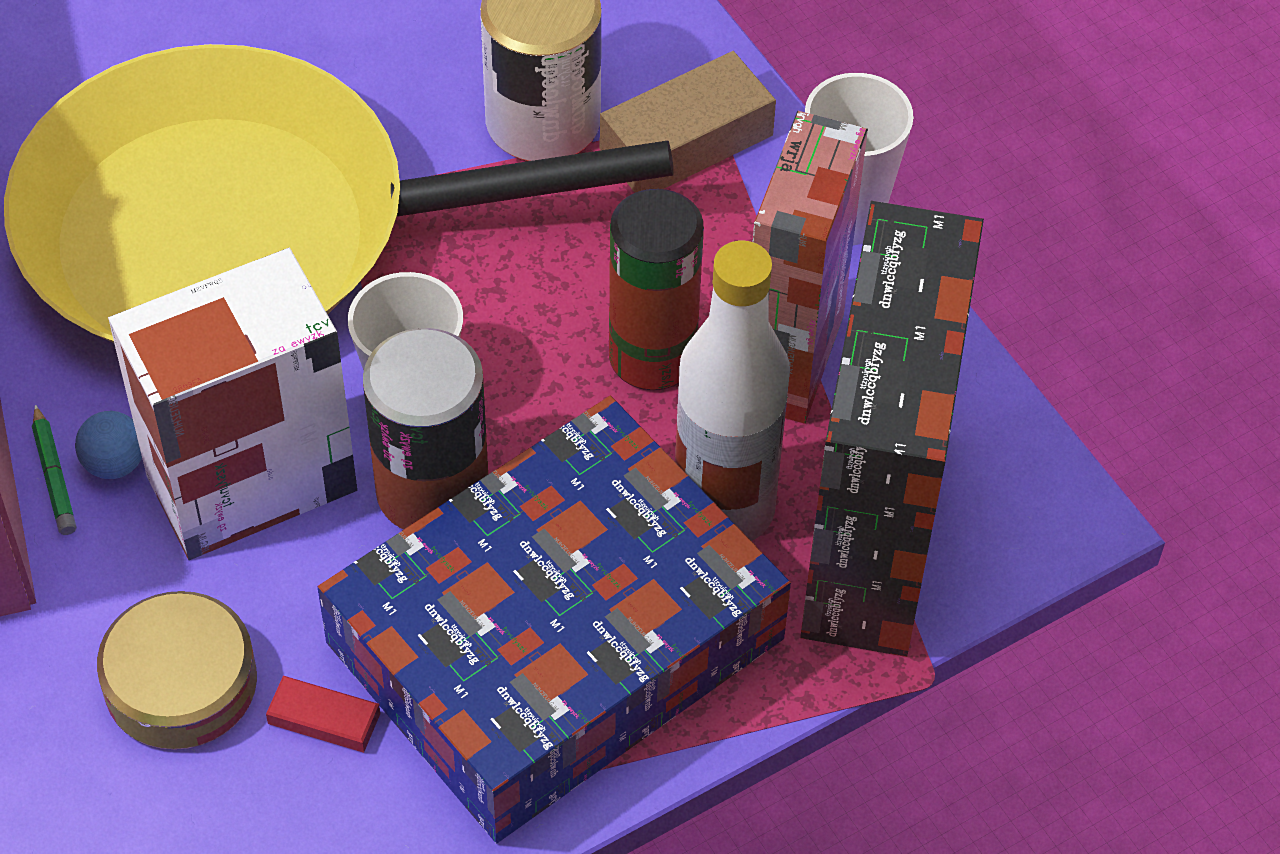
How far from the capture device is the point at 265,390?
1.50m

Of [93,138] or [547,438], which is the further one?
[93,138]

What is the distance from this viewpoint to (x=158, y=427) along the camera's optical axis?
1.48 meters

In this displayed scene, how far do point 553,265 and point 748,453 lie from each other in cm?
25.1

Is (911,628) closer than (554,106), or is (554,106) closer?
(911,628)

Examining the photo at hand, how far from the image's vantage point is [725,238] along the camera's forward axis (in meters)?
1.73

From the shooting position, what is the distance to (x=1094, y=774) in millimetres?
2484

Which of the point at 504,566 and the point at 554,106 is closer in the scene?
the point at 504,566

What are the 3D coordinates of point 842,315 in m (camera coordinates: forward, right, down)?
(1.687, 0.124, -0.068)

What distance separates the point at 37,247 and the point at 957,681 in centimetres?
112.8

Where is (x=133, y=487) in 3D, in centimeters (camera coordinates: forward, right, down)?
(161.9, -29.6, 3.5)

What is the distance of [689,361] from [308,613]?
27.1 cm

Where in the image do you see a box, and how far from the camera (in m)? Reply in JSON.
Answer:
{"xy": [890, 427], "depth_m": 1.405}

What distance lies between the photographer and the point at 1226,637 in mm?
2565

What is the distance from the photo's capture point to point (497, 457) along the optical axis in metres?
1.63

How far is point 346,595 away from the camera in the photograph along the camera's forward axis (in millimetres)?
1505

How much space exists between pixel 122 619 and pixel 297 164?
1.174 ft

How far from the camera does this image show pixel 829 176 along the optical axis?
152.7 cm

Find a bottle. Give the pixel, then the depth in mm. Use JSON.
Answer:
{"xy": [735, 393], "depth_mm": 1479}
